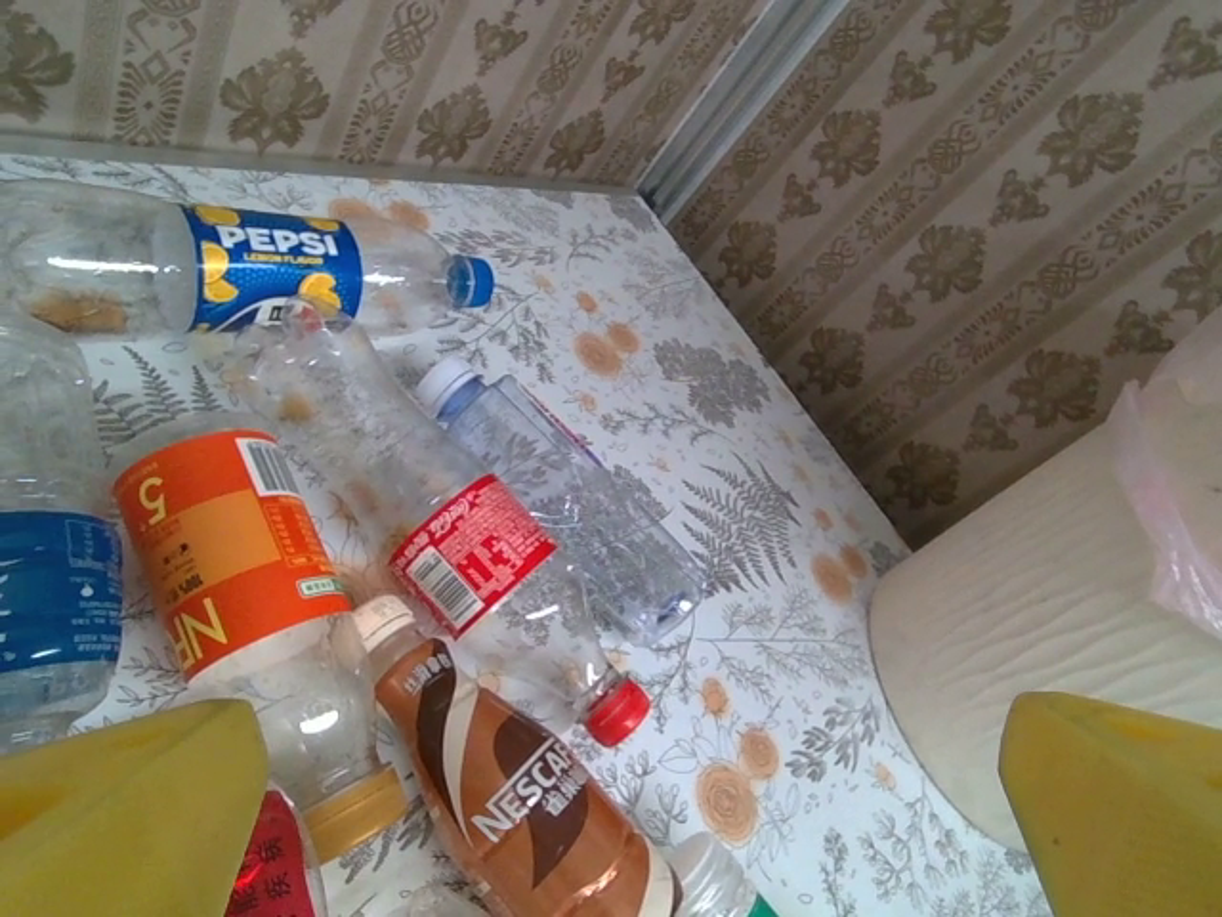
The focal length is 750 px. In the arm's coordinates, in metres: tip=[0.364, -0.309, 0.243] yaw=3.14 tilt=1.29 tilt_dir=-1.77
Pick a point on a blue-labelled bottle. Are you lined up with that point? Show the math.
Blue-labelled bottle: at (646, 583)
Going straight down, the gripper lands: below the picture
Error right in the picture ≈ 0.154 m
Error up in the picture ≈ 0.202 m
Picture right, in the arm's axes = (cos(yaw), sin(yaw)) = (cos(3.14), sin(3.14)) = (-1.000, 0.002)
Picture up, in the arm's axes = (-sin(yaw), cos(yaw)) = (-0.002, -1.000)
Move = error right × picture right + error up × picture up = 0.154 × (-1.000, 0.002) + 0.202 × (-0.002, -1.000) = (-0.154, -0.202) m
New position = tip + move = (0.364, -0.309) + (-0.154, -0.202) = (0.210, -0.511) m
Length of the move = √((-0.154)² + (-0.202)²) = 0.254 m
Lined up (within 0.02 m)? 0.254 ≥ 0.02, so no
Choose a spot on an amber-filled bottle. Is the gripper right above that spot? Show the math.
Amber-filled bottle: at (524, 820)
Going straight down, the gripper lands: below the picture
Error right in the picture ≈ 0.071 m
Error up in the picture ≈ 0.049 m
Picture right, in the arm's axes = (cos(yaw), sin(yaw)) = (cos(3.14), sin(3.14)) = (-1.000, 0.002)
Picture up, in the arm's axes = (-sin(yaw), cos(yaw)) = (-0.002, -1.000)
Move = error right × picture right + error up × picture up = 0.071 × (-1.000, 0.002) + 0.049 × (-0.002, -1.000) = (-0.071, -0.049) m
New position = tip + move = (0.364, -0.309) + (-0.071, -0.049) = (0.293, -0.358) m
Length of the move = √((-0.071)² + (-0.049)²) = 0.086 m
Lined up (within 0.02 m)? 0.086 ≥ 0.02, so no
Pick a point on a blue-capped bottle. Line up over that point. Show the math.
Blue-capped bottle: at (96, 258)
Going straight down, the gripper lands: below the picture
Error right in the picture ≈ -0.140 m
Error up in the picture ≈ 0.224 m
Picture right, in the arm's axes = (cos(yaw), sin(yaw)) = (cos(3.14), sin(3.14)) = (-1.000, 0.002)
Picture up, in the arm's axes = (-sin(yaw), cos(yaw)) = (-0.002, -1.000)
Move = error right × picture right + error up × picture up = -0.140 × (-1.000, 0.002) + 0.224 × (-0.002, -1.000) = (0.140, -0.224) m
New position = tip + move = (0.364, -0.309) + (0.140, -0.224) = (0.504, -0.533) m
Length of the move = √(0.140² + (-0.224)²) = 0.264 m
Lined up to begin with (within 0.02 m)? 0.264 ≥ 0.02, so no
